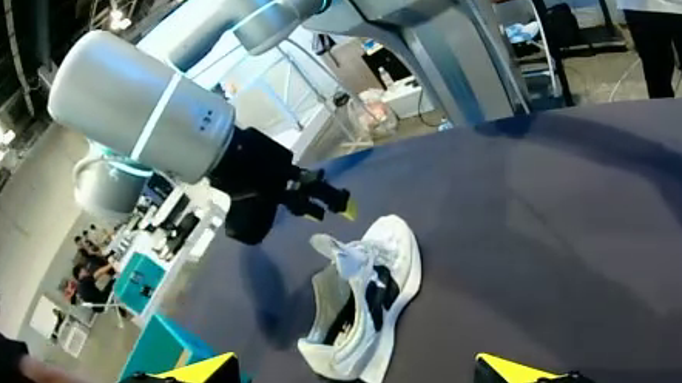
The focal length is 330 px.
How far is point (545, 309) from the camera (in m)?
0.349
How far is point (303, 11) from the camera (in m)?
0.647
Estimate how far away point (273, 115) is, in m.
3.991
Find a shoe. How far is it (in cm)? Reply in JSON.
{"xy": [369, 281], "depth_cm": 44.8}
